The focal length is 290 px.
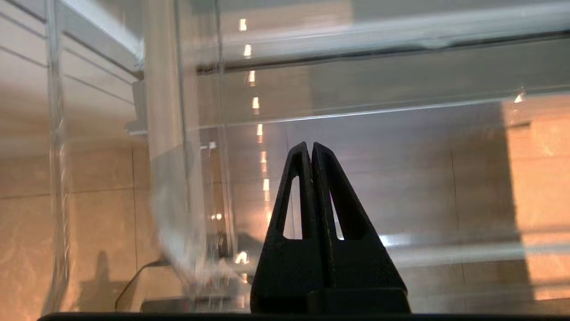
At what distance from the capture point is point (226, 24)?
28.9 centimetres

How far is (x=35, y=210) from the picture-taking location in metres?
1.141

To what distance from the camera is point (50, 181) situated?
1163 mm
